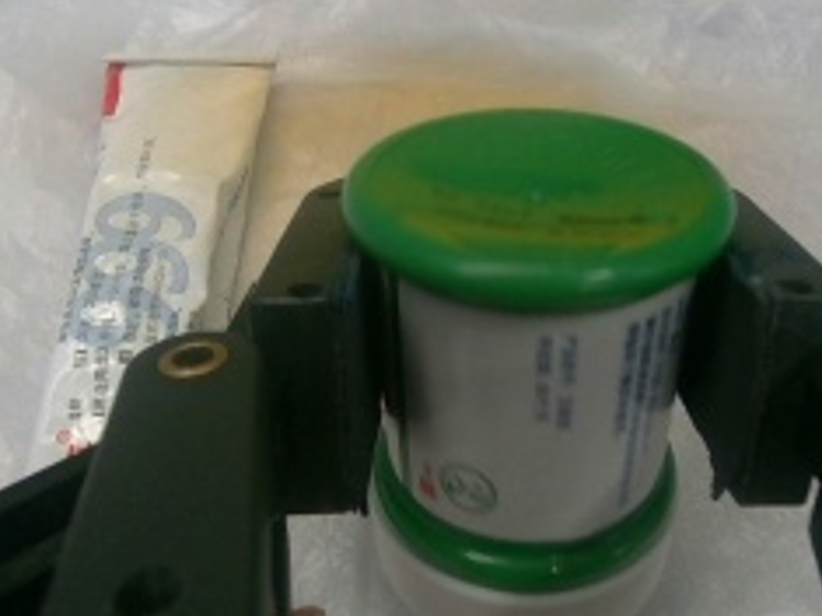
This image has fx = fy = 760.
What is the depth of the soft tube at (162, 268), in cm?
11.4
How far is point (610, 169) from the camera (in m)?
0.091
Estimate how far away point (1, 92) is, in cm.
14.0
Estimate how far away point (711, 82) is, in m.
0.165
